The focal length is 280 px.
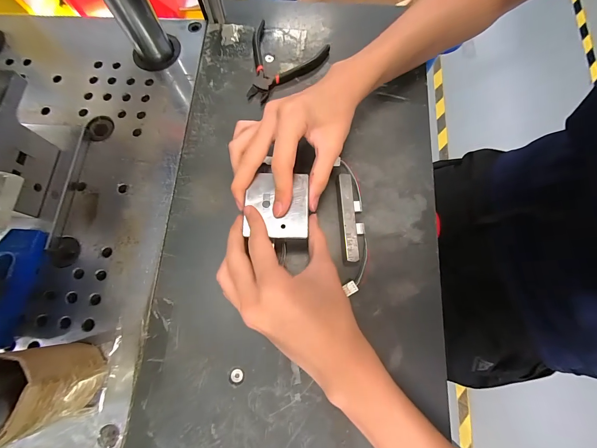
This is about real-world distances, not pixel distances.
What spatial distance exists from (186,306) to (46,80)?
35.8 cm

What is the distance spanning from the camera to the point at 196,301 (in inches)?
11.45

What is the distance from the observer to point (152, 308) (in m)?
0.289

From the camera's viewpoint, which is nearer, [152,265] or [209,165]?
[152,265]

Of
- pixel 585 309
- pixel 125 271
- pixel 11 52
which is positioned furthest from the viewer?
pixel 11 52

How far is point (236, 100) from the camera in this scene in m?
0.358

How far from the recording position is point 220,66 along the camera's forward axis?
37.1 centimetres

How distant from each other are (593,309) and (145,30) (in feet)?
2.046

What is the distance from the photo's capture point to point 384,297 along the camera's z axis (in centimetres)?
29.5

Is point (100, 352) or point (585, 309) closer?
point (100, 352)

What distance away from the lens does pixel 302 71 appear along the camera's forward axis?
36.4cm

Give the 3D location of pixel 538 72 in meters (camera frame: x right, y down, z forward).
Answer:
(0.347, -0.220, 0.411)

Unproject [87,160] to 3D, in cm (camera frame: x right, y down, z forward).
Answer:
(-25.1, -7.6, 33.7)

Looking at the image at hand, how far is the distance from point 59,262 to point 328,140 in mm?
314

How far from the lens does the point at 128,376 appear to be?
27.4cm

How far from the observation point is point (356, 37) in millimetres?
404

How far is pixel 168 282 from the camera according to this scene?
297 mm

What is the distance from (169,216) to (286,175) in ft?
0.498

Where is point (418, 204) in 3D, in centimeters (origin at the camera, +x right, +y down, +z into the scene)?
(13.6, -2.2, 32.2)

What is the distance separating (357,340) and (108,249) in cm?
27.4

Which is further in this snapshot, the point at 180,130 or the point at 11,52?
the point at 11,52

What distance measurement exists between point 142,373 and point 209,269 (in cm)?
11.5

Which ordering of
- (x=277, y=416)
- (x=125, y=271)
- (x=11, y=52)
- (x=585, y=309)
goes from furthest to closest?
(x=11, y=52) > (x=585, y=309) > (x=125, y=271) > (x=277, y=416)
